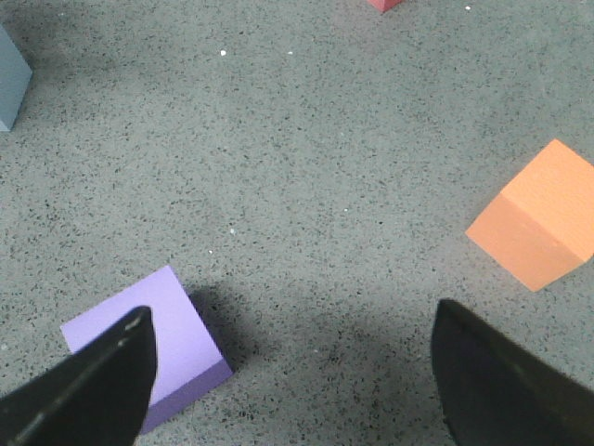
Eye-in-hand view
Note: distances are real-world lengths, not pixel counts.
Measured point to point, pixel (254, 190) and pixel (72, 84) are 7.0 in apart.
In camera coordinates, pixel (72, 84) has a depth of 14.8 in.
Comparing pixel (314, 337) and pixel (577, 132), the smaller distance from the camera belongs to pixel (314, 337).
The straight-line distance between pixel (577, 132) and pixel (314, 337) is 10.8 in.
Between pixel (462, 282) and pixel (51, 285), the distance is 10.8 in.
The depth of pixel (254, 190) is 13.3 in.
The camera is separated from pixel (51, 285) by 11.9 in.
From where the picture was taken, pixel (499, 360) is about 3.1 in away.
